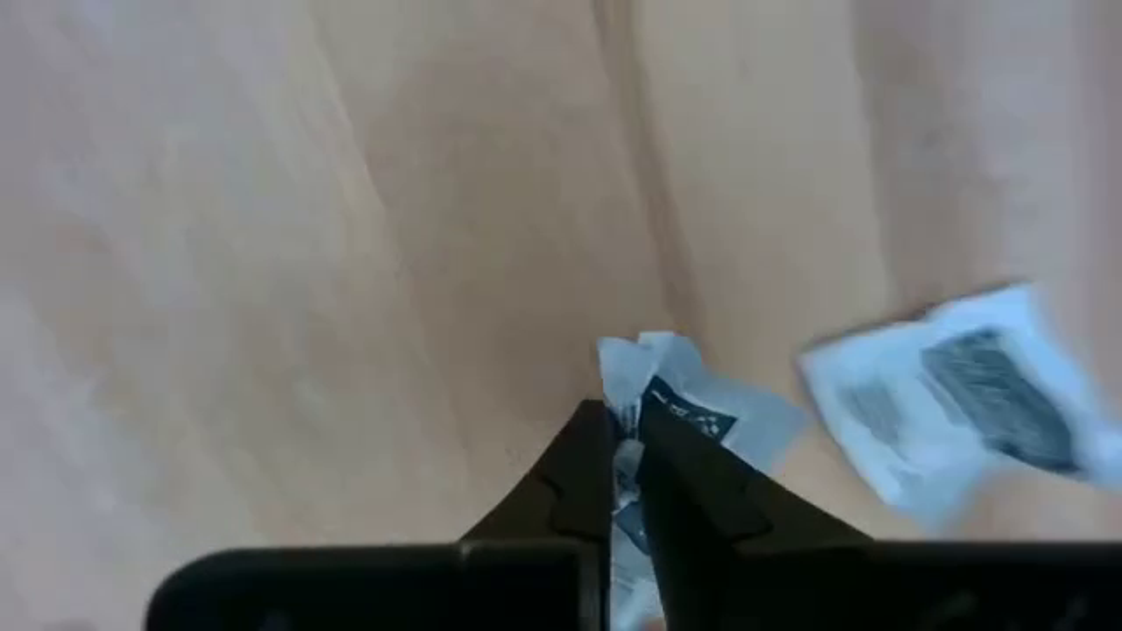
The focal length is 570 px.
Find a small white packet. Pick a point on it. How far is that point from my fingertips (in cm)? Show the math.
Where the fingertips would meet: pixel (618, 420), depth ≈ 11.0 cm
Small white packet: pixel (952, 393), depth ≈ 11.9 cm
Forward = object depth - fingertip depth = 11.9 - 11.0 = 0.9 cm
Right of the fingertips ≈ 7.2 cm
Down from the fingertips ≈ -0.4 cm
Total distance = sqrt(forward^2 + right^2 + down^2) = sqrt(0.9^2 + 7.2^2 + (-0.4)^2) = 7.3 cm
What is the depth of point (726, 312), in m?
0.12
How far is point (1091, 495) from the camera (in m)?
0.14
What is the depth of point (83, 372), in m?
0.10
